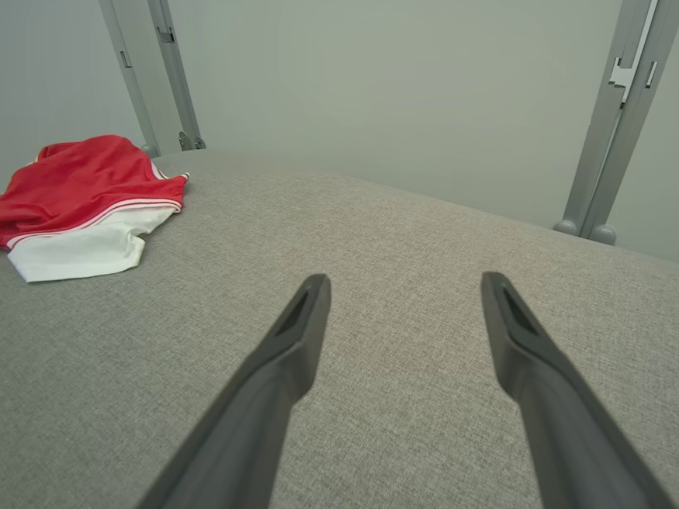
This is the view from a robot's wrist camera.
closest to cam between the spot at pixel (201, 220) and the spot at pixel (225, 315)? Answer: Pretty sure it's the spot at pixel (225, 315).
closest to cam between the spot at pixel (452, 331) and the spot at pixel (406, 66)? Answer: Pretty sure it's the spot at pixel (452, 331).
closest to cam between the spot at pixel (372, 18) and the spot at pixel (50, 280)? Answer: Pretty sure it's the spot at pixel (50, 280).
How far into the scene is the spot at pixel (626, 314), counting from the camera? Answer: Depth: 9.6 inches.
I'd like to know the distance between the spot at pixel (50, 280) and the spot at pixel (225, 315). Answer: Somewhere around 6.2 inches.
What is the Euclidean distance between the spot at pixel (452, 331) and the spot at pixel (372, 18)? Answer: Around 22.7 inches.
